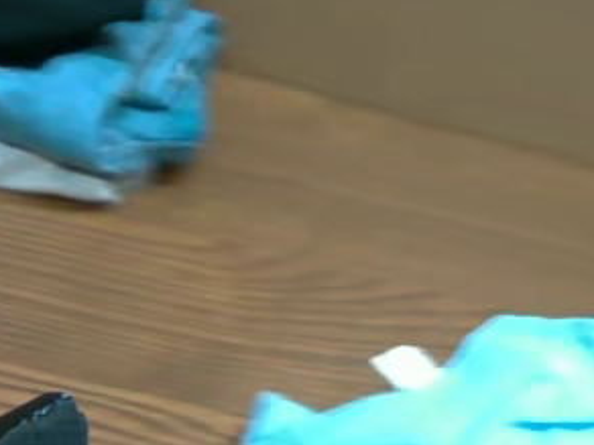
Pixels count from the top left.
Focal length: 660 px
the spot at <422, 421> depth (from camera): 28 cm
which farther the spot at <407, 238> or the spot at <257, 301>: The spot at <407, 238>
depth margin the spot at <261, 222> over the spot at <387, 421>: 15 cm
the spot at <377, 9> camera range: 56 cm
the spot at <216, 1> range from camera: 59 cm
